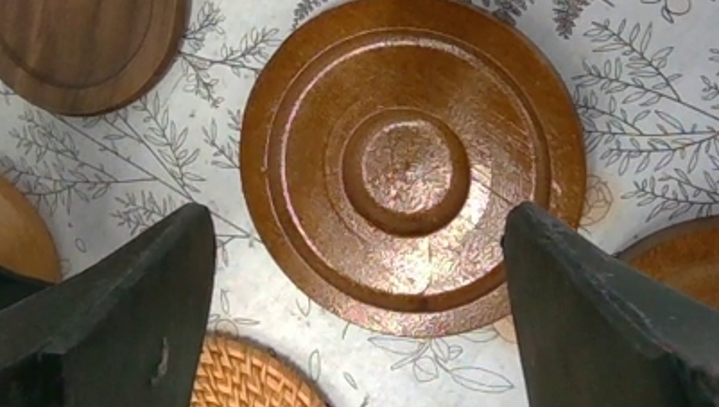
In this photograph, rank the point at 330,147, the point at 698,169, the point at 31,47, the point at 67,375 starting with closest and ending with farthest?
1. the point at 67,375
2. the point at 698,169
3. the point at 330,147
4. the point at 31,47

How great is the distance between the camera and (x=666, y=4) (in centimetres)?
21.7

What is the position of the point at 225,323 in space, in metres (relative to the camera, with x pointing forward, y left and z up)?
(0.289, 0.049, -0.043)

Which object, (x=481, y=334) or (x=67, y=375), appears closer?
(x=67, y=375)

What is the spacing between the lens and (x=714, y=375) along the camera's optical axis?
69 mm

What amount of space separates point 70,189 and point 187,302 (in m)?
0.184

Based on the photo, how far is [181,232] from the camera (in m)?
0.125

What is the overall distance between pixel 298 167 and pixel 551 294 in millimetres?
150

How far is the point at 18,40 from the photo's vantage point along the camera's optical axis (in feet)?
0.895

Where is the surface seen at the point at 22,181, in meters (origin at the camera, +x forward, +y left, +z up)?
(0.297, 0.129, 0.009)

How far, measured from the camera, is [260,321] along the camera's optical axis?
28.4 centimetres

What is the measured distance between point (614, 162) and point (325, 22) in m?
0.098

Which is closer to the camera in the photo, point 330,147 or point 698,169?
point 698,169

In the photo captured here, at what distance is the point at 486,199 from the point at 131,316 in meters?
0.157

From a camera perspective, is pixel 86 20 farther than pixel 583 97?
Yes

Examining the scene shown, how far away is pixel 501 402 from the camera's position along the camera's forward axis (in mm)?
267

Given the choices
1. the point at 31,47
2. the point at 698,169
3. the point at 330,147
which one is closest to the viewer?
the point at 698,169

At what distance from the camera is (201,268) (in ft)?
0.452

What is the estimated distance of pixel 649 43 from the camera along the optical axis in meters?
0.221

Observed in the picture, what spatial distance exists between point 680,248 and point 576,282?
0.142 metres

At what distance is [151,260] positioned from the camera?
0.363 ft

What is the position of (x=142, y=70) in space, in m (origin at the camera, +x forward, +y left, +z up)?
(0.261, 0.074, 0.045)

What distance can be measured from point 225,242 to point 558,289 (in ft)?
0.609
